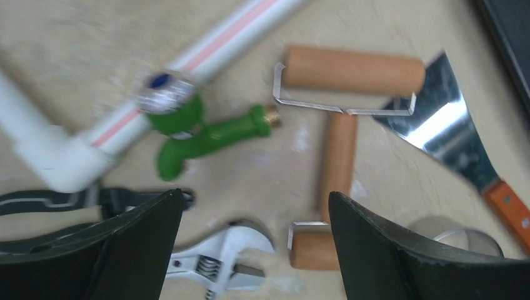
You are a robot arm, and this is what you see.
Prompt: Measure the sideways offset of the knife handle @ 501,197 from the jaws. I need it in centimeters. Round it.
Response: 22 right

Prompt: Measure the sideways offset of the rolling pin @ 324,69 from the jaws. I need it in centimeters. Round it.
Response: 5 right

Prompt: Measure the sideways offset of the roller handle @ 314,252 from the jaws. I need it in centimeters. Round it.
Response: 4 right

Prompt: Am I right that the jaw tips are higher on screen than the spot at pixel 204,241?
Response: yes

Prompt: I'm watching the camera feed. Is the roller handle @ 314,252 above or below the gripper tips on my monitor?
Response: below

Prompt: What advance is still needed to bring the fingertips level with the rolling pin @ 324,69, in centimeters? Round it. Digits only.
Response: 9

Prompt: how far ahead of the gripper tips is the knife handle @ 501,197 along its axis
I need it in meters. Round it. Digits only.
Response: 0.05

